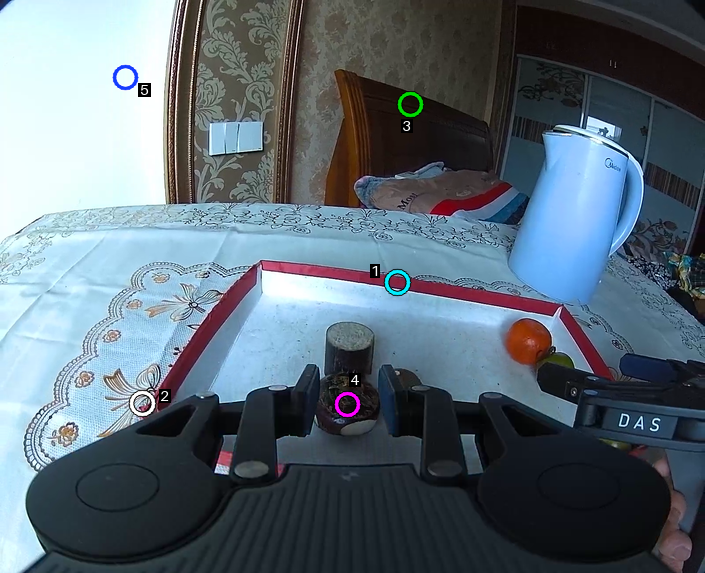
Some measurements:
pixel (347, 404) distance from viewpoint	18.4 centimeters
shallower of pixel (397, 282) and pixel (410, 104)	pixel (397, 282)
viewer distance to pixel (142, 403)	18.1 centimeters
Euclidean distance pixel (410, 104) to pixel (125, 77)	123.6 centimeters
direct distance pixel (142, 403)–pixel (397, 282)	23.6 centimeters
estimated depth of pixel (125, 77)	51.9 centimeters
